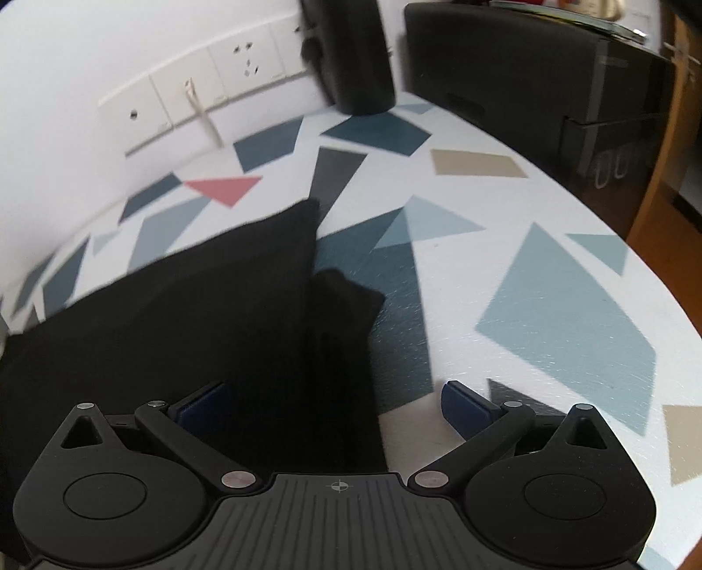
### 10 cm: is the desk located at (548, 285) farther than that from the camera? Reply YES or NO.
YES.

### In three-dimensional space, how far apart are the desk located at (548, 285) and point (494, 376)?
Around 7.6 cm.

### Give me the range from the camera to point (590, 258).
Around 18.0 cm.

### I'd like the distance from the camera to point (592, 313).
Around 15.8 cm.

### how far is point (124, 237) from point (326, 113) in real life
Around 31.4 cm.

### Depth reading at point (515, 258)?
Around 19.5 cm.

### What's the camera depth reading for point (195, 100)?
Around 35.2 cm.

